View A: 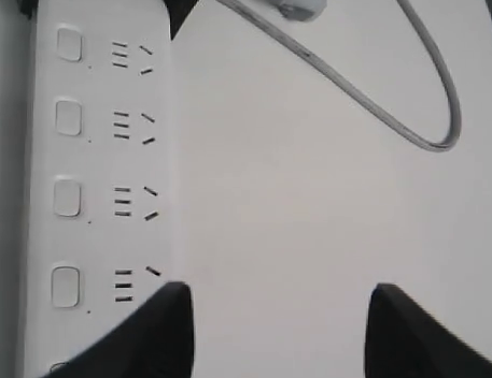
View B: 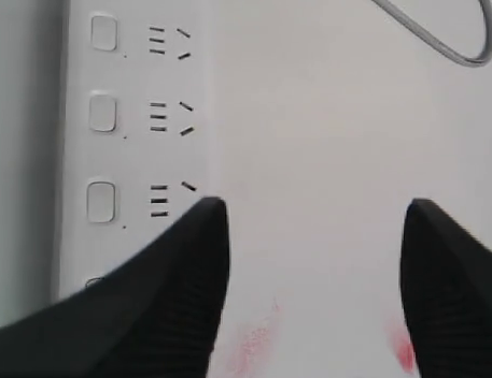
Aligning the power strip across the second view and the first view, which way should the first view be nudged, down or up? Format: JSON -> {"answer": "up"}
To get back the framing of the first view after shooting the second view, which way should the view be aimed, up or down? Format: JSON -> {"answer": "up"}
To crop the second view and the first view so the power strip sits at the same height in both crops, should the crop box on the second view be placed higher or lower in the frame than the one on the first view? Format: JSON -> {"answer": "higher"}
